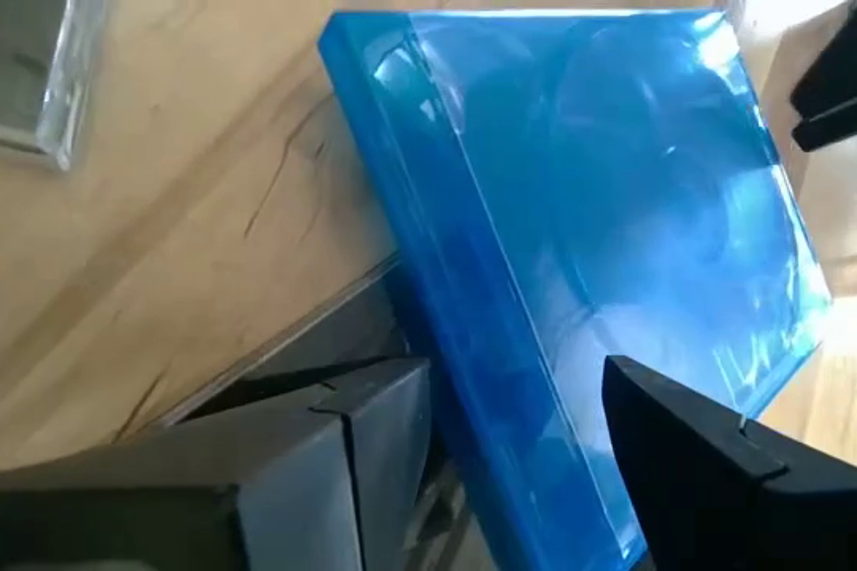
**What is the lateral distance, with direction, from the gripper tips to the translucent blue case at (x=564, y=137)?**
1.3 cm right

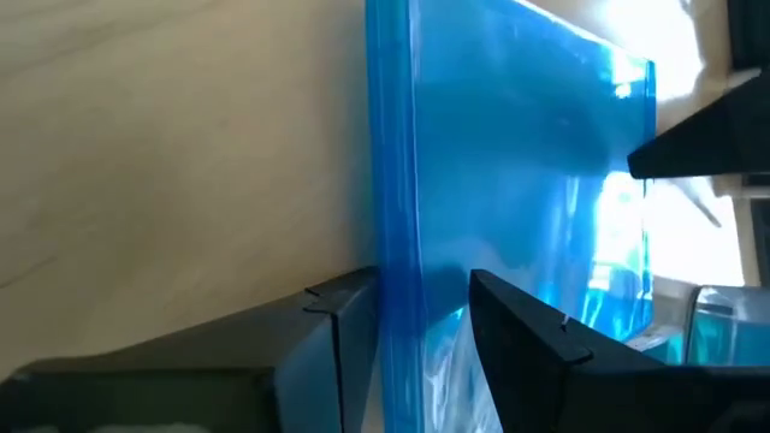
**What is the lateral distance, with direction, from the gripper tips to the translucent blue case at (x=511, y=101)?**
3.1 cm right

